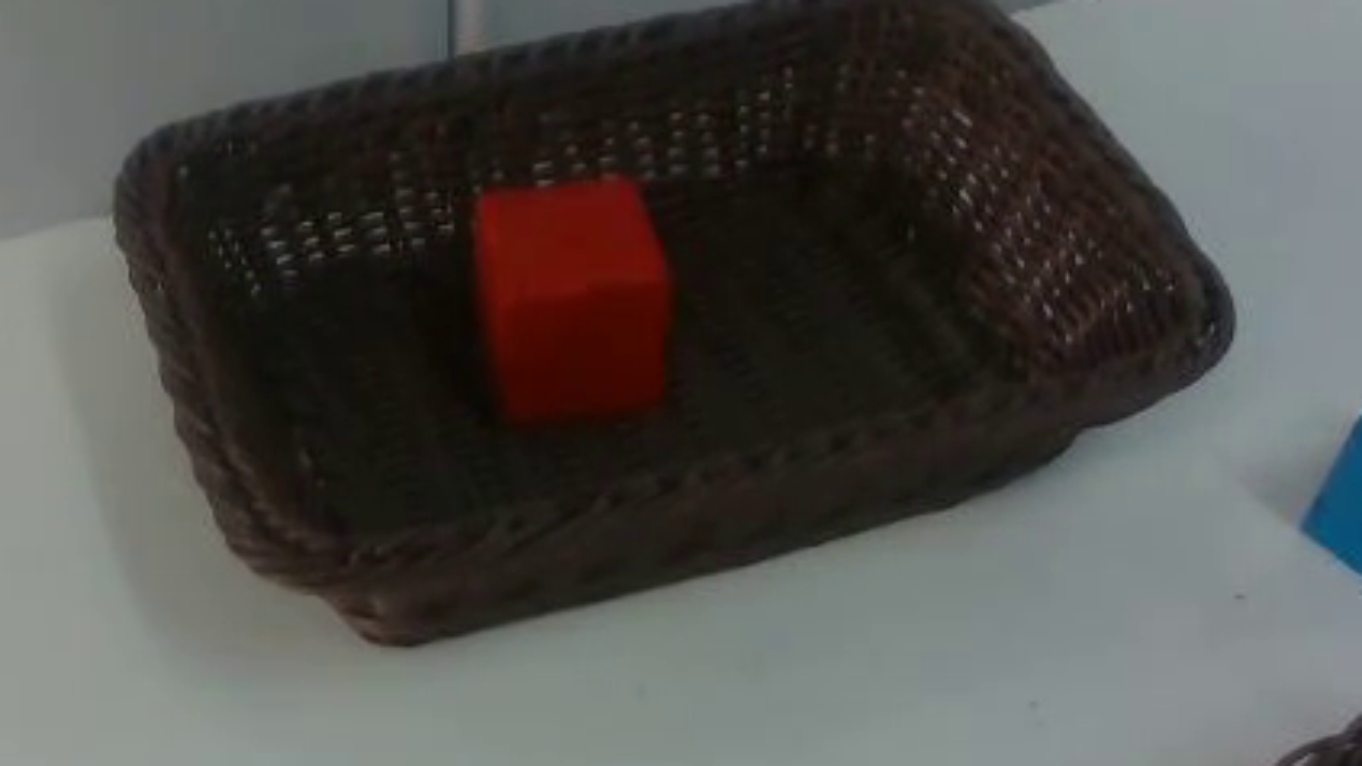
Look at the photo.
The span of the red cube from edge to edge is 5.5 centimeters.
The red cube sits 56.3 centimeters from the camera.
